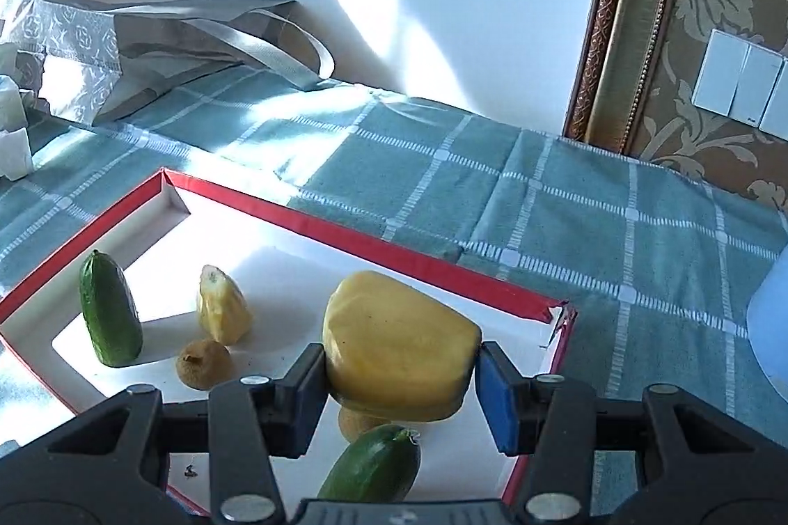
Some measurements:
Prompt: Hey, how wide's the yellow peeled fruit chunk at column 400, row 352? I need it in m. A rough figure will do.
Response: Probably around 0.04 meters.

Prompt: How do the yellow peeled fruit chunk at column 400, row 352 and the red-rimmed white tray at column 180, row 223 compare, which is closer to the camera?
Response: The yellow peeled fruit chunk, it seems.

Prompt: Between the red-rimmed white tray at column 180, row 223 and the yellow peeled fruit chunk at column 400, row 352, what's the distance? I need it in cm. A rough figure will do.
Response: I'd say 30 centimeters.

